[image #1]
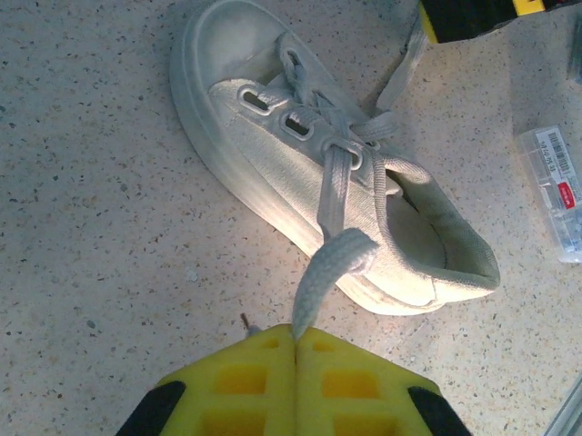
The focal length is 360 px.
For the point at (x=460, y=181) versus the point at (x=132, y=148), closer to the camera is the point at (x=132, y=148).
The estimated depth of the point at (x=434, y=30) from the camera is 26 centimetres.
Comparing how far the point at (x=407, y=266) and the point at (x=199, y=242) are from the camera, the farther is the point at (x=199, y=242).
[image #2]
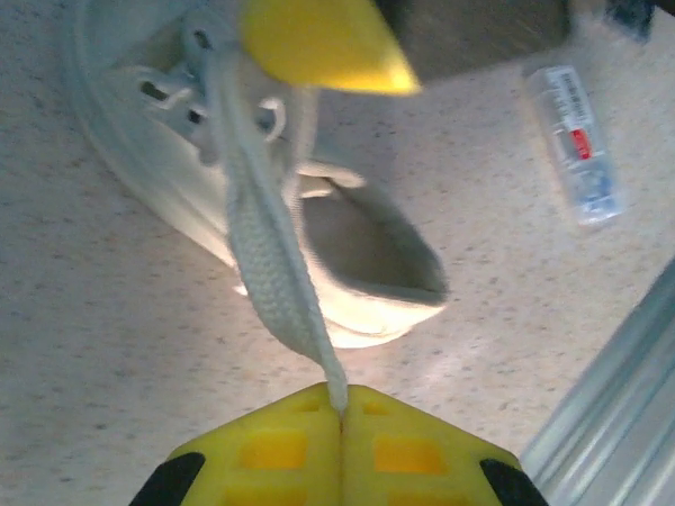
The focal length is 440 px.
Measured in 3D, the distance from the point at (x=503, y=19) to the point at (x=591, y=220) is 30 centimetres.
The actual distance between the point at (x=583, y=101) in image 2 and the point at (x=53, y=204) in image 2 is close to 37 centimetres.
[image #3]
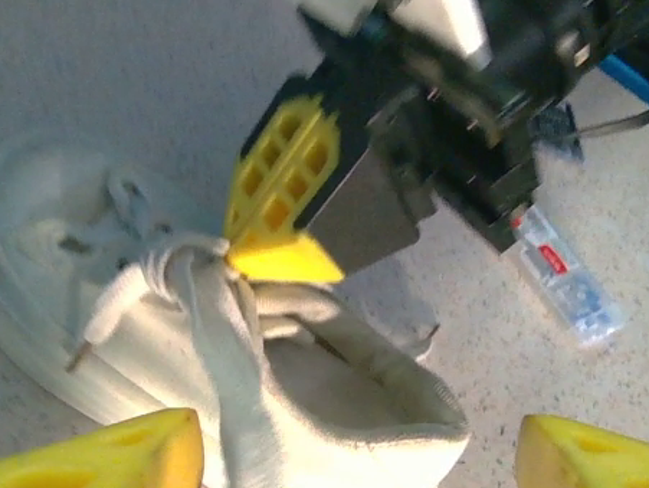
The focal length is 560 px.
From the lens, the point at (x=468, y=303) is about 35 centimetres away.
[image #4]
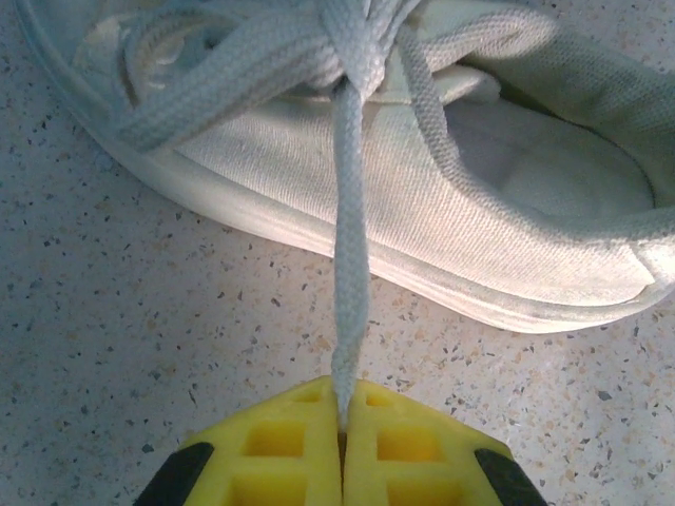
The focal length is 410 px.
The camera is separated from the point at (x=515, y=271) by 11 centimetres.
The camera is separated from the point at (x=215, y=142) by 13 centimetres.
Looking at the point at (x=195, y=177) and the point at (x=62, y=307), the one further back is the point at (x=62, y=307).
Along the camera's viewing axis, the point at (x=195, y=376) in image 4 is 16 centimetres out.
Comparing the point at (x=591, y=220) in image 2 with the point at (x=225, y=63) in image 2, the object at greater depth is the point at (x=591, y=220) in image 2.
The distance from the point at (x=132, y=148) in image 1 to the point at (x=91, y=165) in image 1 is 3 centimetres.
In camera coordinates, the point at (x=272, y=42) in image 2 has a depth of 10 centimetres.
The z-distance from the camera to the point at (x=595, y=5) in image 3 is 18 centimetres.
